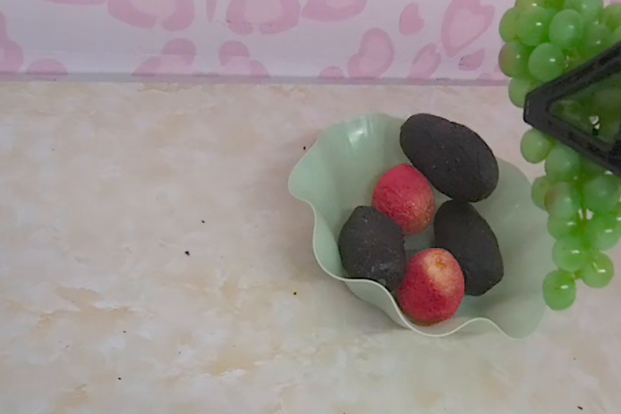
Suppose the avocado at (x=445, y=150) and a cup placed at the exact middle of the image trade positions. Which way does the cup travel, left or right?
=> Right
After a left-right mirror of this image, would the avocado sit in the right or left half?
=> Left
